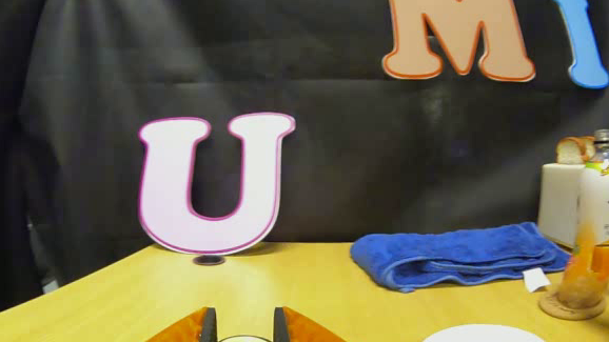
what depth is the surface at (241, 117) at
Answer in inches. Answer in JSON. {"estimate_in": 25.4}
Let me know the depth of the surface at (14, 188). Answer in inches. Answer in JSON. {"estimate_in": 24.2}
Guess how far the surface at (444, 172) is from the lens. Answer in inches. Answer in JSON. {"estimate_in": 24.1}
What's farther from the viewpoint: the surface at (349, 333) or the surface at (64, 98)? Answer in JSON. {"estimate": "surface at (64, 98)"}
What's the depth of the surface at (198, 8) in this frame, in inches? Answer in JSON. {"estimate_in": 25.7}
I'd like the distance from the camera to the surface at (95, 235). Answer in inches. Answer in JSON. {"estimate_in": 26.6}
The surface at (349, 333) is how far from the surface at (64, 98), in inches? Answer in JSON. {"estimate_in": 32.4}
